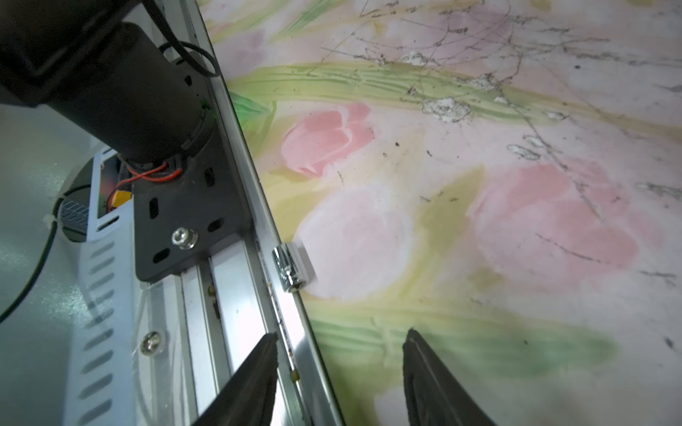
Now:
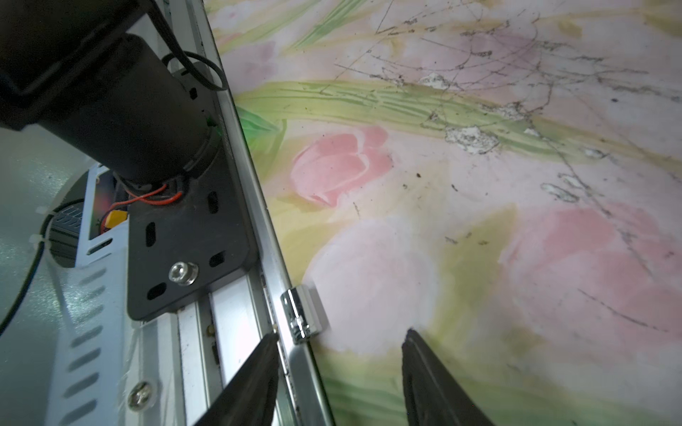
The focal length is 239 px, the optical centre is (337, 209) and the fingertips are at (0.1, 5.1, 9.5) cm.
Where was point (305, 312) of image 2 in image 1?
[294, 264]
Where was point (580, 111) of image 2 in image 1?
[545, 79]
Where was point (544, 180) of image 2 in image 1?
[510, 142]
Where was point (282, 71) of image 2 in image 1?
[271, 57]
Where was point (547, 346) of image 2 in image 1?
[506, 282]
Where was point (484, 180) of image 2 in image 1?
[456, 145]
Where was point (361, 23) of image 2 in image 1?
[345, 8]
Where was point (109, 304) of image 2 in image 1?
[119, 271]
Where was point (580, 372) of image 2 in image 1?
[533, 301]
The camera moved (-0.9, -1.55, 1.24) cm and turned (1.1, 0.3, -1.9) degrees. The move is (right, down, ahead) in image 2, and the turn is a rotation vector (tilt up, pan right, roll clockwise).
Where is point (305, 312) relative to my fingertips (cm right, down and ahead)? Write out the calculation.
Same point in image 1: (294, 264)
Lens distortion: small, but non-square pixels can throw off triangulation
Depth by eye ≈ 11.3 cm
Right of the camera ≈ -1.5 cm
Down from the camera ≈ 4.5 cm
Offset = (right, down, depth) - fingertips = (-1.5, 4.5, 11.3) - (0.1, 5.1, 9.5) = (-1.6, -0.6, 1.8) cm
Between the fingers? no
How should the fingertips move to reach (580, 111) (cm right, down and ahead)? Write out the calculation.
Same point in image 1: (545, 79)
Lens distortion: small
With the camera's turn undone = (545, 79) rotated by (-1.1, -0.3, 1.9) degrees = (545, 92)
Disparity in x = 545 - 580 = -35 px
Pixels from centre = 545 - 337 = 208 px
Depth = (focal length · move right - pixels from centre · move ahead) / disparity = (239 · (-0.9) - 208 · 1.24) / (-35) = (-215.1 - 257.92) / (-35) = -473.02 / (-35) = 13.5 cm
Right of the camera ≈ 13.8 cm
Down from the camera ≈ -5.2 cm
Offset = (right, down, depth) - fingertips = (13.8, -5.2, 13.5) - (0.1, 5.1, 9.5) = (13.7, -10.3, 4.0) cm
Between the fingers? no
